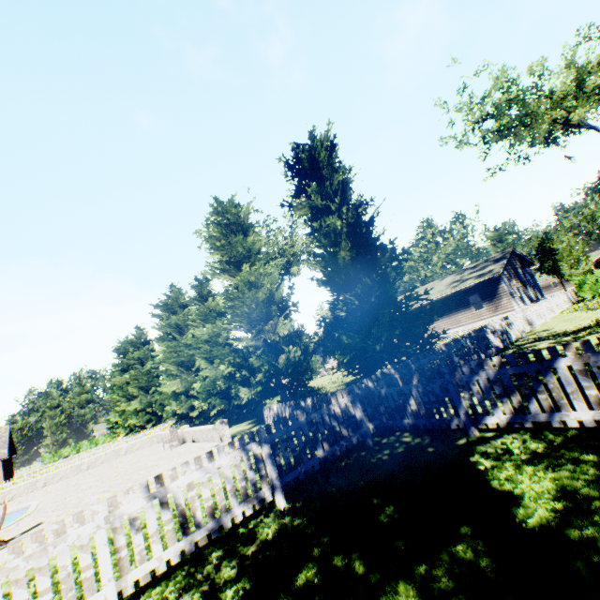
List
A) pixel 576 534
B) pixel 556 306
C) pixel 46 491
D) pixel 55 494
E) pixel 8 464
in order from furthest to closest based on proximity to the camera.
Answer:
pixel 8 464 > pixel 556 306 > pixel 46 491 > pixel 55 494 > pixel 576 534

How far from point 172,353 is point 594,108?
32914mm

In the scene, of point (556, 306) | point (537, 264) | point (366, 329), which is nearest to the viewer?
point (366, 329)

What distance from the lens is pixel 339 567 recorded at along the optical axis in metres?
3.43

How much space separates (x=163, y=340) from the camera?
28.4 meters

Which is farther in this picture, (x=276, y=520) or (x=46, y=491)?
(x=46, y=491)

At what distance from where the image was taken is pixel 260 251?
18500 mm

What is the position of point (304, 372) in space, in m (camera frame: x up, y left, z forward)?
(-3.89, -0.23, 16.08)

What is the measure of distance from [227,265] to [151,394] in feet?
73.6

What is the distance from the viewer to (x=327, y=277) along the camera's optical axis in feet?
39.7

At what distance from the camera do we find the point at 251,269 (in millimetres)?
16953

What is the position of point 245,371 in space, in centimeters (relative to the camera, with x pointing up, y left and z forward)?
(-368, 282, 1541)

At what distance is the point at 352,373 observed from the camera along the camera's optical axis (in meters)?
12.1

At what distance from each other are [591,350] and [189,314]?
25244mm

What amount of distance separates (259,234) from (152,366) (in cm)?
2166

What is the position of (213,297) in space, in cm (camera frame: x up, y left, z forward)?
(17, 630, 2180)

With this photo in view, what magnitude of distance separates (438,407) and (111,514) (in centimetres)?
606

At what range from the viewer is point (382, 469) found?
5.71m

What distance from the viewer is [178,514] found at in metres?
4.61

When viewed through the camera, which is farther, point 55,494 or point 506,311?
point 506,311

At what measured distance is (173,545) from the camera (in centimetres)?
444

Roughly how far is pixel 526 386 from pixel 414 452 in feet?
7.85
